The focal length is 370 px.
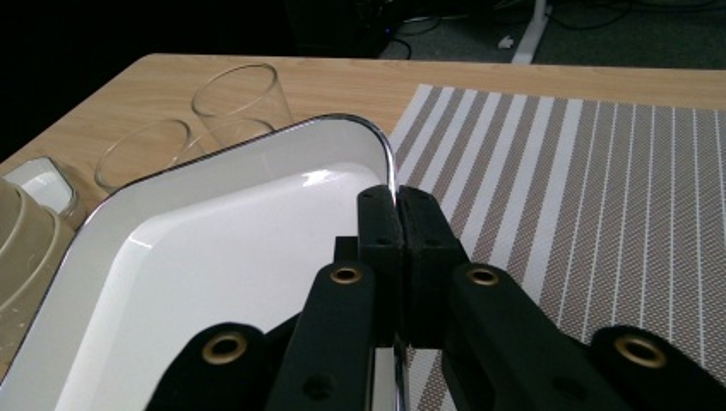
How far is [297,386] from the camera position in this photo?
47mm

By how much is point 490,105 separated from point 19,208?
371 mm

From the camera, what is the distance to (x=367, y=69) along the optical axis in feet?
1.42

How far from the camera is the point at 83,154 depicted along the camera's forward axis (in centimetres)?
45.7

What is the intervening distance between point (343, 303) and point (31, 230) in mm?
281

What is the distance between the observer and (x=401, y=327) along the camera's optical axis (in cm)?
7.6

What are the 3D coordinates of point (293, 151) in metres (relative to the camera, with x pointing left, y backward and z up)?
(0.034, -0.184, 0.027)

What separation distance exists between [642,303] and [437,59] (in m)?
1.52

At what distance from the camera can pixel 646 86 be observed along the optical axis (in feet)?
1.03

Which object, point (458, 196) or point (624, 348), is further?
point (458, 196)

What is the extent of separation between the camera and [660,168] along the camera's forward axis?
0.26m

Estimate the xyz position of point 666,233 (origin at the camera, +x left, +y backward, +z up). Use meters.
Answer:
(-0.188, -0.227, -0.018)

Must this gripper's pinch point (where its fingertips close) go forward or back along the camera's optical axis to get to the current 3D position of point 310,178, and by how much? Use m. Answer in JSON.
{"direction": "forward", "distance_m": 0.079}

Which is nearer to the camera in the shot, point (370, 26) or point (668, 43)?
point (668, 43)

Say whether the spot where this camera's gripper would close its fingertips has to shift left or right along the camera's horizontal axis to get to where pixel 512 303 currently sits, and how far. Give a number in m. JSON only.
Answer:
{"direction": "right", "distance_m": 0.017}

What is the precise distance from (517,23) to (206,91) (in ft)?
5.46

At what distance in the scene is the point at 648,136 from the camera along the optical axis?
10.97 inches

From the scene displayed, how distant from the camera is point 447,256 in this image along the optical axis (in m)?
0.07

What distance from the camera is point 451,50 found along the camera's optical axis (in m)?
1.58

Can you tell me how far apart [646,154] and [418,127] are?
0.18 m

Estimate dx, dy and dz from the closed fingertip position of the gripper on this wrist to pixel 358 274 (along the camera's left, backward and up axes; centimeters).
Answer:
(0.9, 4.3, -0.6)

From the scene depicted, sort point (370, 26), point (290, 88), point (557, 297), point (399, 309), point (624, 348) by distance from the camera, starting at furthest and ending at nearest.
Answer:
point (370, 26), point (290, 88), point (557, 297), point (399, 309), point (624, 348)

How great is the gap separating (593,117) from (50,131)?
0.67 m

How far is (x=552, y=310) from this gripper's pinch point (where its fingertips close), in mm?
153

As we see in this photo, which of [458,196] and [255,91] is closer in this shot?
[458,196]

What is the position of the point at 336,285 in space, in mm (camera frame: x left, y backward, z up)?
(5, -67, -14)

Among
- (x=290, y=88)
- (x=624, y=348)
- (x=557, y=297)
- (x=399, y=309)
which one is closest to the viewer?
(x=624, y=348)
